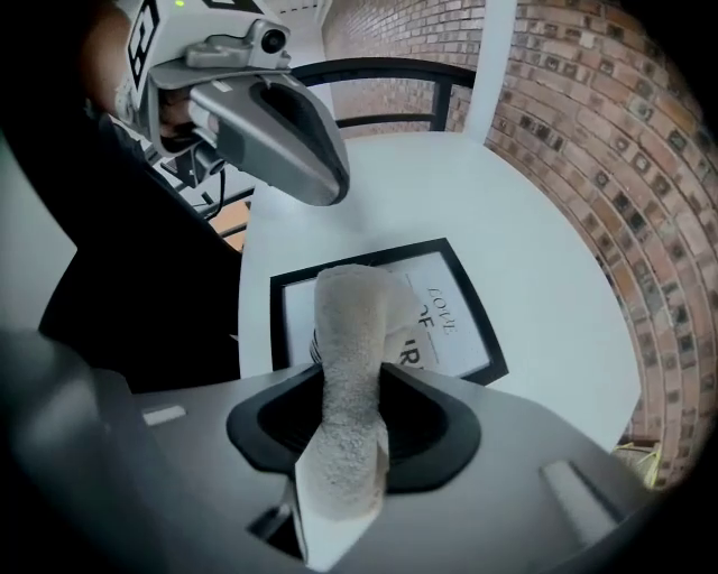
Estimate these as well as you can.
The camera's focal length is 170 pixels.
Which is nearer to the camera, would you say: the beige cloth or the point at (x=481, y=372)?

beige cloth

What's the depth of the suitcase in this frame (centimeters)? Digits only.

suitcase not found

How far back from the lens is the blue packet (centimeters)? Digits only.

not in frame

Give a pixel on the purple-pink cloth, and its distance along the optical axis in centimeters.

not in this picture

